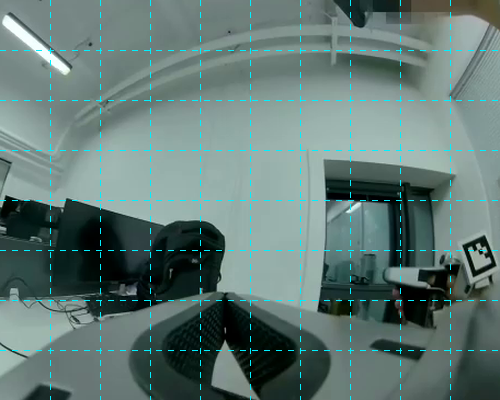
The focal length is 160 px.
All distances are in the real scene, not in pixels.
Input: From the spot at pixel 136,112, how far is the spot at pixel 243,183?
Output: Roughly 82.2 in.
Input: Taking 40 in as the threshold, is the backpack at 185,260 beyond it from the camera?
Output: No.
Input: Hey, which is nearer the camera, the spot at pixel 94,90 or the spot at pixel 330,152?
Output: The spot at pixel 330,152.
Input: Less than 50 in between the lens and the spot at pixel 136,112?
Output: No.
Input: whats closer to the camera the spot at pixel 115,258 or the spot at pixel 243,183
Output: The spot at pixel 115,258.
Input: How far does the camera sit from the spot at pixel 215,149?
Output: Roughly 53.0 in.
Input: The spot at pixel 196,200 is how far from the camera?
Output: Roughly 47.5 in.
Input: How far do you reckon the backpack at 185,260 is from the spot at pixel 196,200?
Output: Roughly 28.6 in.
